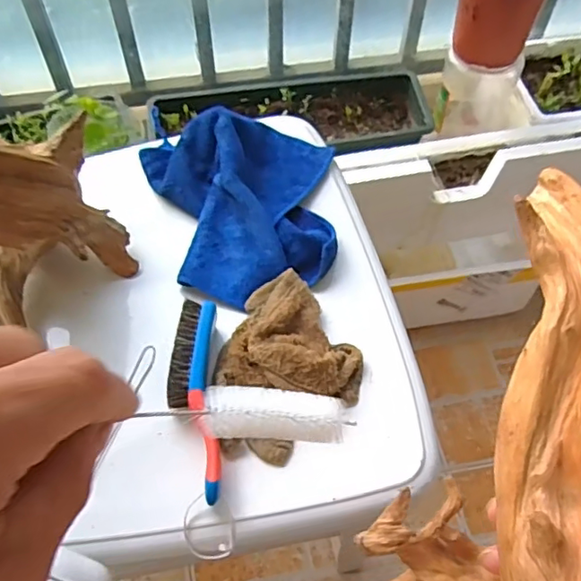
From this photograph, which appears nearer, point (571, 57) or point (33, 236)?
point (33, 236)

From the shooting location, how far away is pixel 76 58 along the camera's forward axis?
1.025 metres

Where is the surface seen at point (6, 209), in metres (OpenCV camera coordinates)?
(-0.193, -0.051, 0.409)

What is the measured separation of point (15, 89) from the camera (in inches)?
41.96

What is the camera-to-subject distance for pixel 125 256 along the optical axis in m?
0.504

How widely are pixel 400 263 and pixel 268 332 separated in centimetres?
58.9

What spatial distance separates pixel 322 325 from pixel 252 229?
0.345ft

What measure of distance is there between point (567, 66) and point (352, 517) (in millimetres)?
941

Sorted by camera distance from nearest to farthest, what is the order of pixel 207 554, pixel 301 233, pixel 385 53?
pixel 207 554 → pixel 301 233 → pixel 385 53

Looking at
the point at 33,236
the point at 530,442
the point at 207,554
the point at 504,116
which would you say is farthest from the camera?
the point at 504,116

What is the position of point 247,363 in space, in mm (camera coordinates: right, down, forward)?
(-31, 57, 418)

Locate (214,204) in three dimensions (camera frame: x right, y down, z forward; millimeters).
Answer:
(-67, -71, 529)

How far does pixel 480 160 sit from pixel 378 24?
37.6 centimetres

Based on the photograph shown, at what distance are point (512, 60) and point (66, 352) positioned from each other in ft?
3.133

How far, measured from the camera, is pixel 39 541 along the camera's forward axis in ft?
0.484

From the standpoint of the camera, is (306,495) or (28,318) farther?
(28,318)

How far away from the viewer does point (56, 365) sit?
0.489 feet

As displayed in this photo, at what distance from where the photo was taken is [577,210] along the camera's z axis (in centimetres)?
23.2

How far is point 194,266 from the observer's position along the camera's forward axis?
0.496m

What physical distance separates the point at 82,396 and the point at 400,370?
331 mm

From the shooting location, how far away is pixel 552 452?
0.640 feet

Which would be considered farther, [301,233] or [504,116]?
[504,116]

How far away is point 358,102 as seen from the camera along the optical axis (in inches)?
40.66
